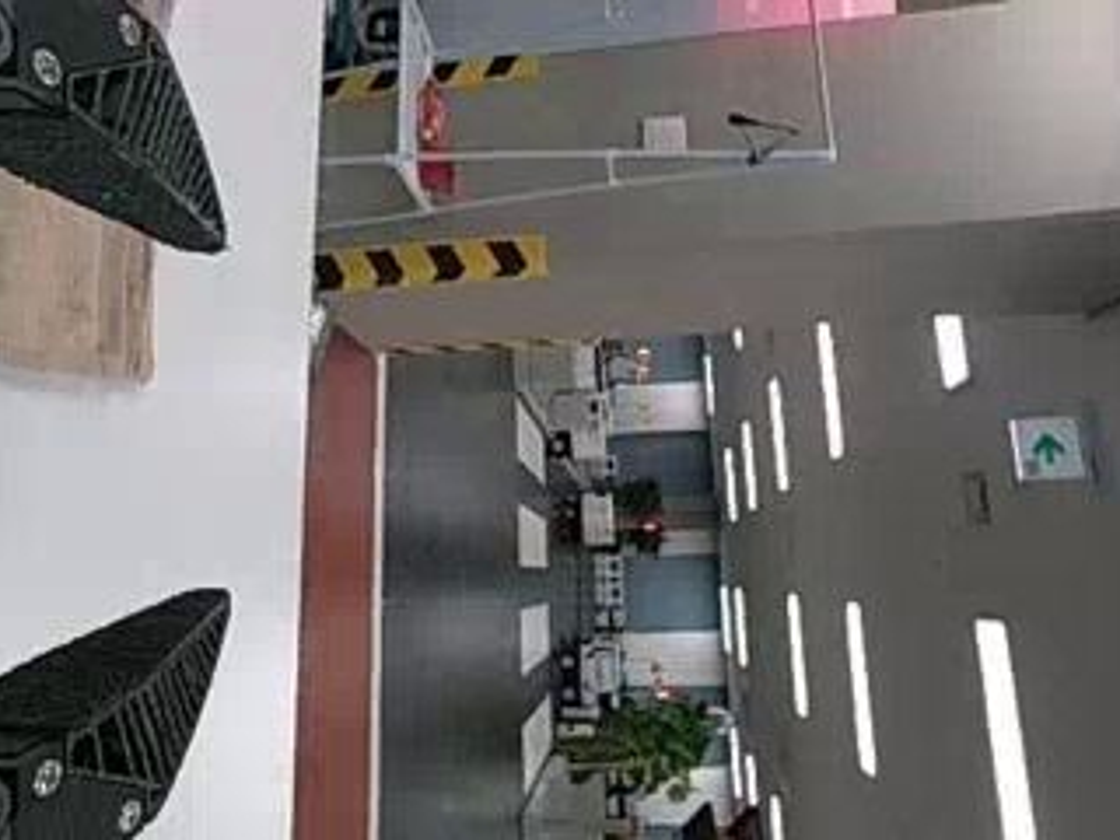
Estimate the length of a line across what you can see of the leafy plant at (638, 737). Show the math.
Physical size ≈ 92.2 cm
Edge pixels: (630, 784), (644, 705)
Size in the image = √((644 - 630)² + (784 - 705)²) = 80 px
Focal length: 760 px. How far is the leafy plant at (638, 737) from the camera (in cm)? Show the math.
Distance = focal length · physical size / size in the image = 760 · 92.2 / 80 = 875.9 cm
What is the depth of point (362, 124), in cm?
240.5
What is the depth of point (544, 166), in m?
2.287
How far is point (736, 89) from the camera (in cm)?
220.8
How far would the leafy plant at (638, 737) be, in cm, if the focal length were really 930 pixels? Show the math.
Distance = focal length · physical size / size in the image = 930 · 92.2 / 80 = 1071.8 cm
